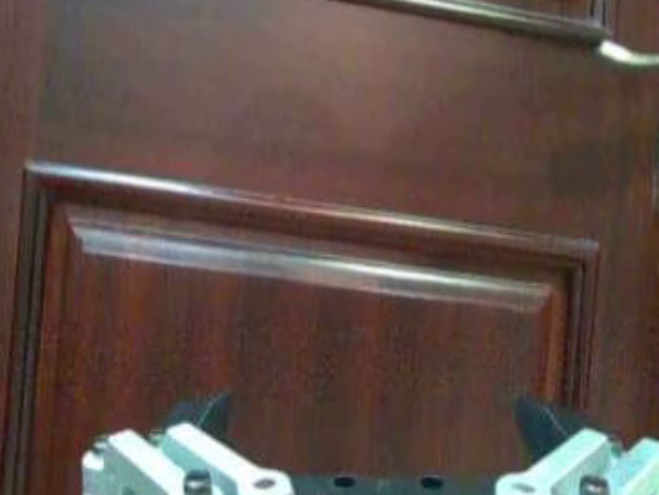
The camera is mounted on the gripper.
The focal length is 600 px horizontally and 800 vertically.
| est. distance the surface at <658, 266> to the surface at <385, 13> | 10.9 in |
| the surface at <273, 439> distance to camera | 18.2 in |
| the surface at <294, 423>–the surface at <161, 326> distance | 4.5 in |
| the surface at <273, 439> to the surface at <306, 182> dist | 5.9 in |
| distance camera to the surface at <310, 250> | 18.1 in |
